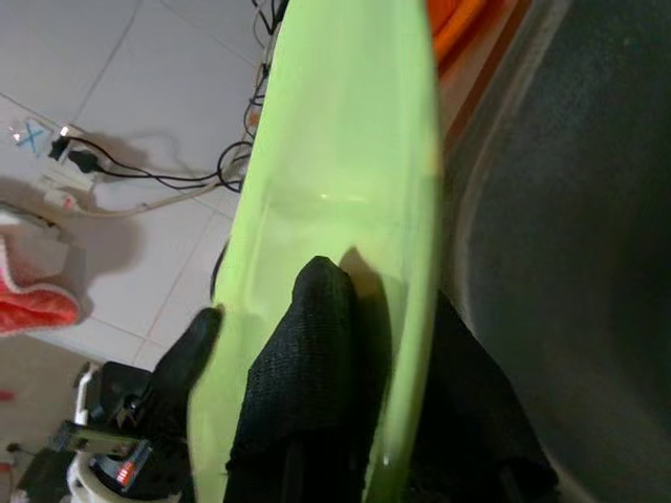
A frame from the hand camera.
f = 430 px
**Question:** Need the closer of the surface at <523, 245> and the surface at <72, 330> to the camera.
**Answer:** surface at <523, 245>

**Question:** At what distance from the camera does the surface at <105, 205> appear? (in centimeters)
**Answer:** 72.6

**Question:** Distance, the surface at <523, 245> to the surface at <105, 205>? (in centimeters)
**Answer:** 73.0

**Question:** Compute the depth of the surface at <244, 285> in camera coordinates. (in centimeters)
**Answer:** 22.4

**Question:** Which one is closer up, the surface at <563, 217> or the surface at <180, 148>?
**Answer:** surface at <563, 217>

